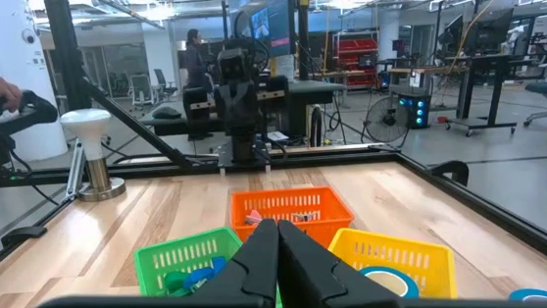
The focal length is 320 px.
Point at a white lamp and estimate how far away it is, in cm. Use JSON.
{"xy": [83, 122], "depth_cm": 59.6}
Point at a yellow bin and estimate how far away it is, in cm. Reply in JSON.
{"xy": [367, 249], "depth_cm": 35.4}
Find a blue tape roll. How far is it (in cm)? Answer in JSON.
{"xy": [408, 288], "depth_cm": 30.8}
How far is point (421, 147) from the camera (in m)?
3.187
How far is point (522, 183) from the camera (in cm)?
222.6
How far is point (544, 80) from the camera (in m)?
3.561
